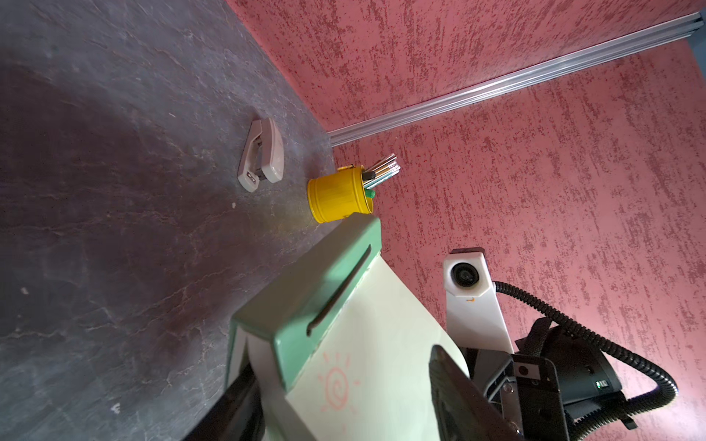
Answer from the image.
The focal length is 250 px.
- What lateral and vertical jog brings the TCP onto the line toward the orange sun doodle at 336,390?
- 0.5 cm to the left; 0.2 cm down
